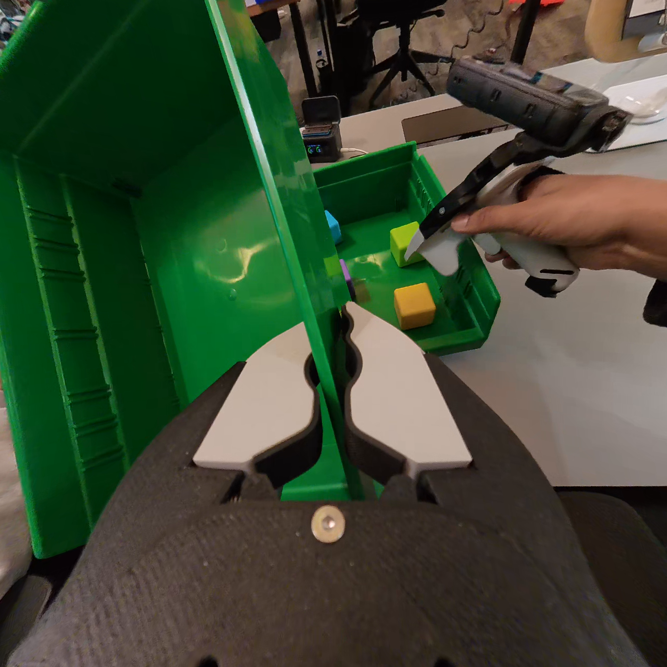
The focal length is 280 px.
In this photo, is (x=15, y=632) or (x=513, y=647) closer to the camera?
(x=513, y=647)

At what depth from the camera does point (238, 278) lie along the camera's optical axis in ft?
0.711

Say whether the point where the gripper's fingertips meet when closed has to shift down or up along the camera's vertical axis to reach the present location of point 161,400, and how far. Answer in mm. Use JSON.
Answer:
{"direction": "down", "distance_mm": 64}

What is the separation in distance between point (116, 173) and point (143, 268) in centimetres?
7.7

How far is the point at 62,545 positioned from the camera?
0.162 meters

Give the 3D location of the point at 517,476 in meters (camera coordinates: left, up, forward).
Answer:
(-0.040, -0.031, 0.061)

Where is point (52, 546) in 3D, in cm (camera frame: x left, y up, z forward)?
(15.9, -12.1, 15.9)

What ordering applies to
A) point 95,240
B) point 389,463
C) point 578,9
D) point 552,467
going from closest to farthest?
point 389,463, point 95,240, point 552,467, point 578,9

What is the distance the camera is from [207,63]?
0.179 m

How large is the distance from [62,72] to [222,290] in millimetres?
151

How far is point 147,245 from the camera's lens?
0.251 metres

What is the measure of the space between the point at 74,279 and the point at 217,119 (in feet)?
0.522

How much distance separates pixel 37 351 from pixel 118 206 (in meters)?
0.142

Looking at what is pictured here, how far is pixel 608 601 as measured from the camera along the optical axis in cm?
20.2

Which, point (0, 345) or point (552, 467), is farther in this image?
point (552, 467)

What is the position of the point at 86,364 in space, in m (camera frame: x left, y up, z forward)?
(0.173, -0.022, 0.196)

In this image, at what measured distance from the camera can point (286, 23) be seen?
3133mm

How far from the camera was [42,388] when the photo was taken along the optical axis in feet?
0.572

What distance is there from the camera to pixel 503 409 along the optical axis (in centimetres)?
31.0

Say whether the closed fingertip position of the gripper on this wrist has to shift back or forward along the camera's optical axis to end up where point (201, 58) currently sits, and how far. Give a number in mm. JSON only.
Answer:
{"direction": "forward", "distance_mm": 32}

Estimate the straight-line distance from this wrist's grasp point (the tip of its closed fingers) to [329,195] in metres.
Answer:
0.358

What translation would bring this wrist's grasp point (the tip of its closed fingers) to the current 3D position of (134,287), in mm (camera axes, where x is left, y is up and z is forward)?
(167, 29, 93)

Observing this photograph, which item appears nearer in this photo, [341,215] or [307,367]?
[307,367]

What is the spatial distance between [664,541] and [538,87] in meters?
0.384

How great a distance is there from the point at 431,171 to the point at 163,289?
0.342 m

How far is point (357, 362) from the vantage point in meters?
0.094

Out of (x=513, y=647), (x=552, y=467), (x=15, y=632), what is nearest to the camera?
(x=513, y=647)
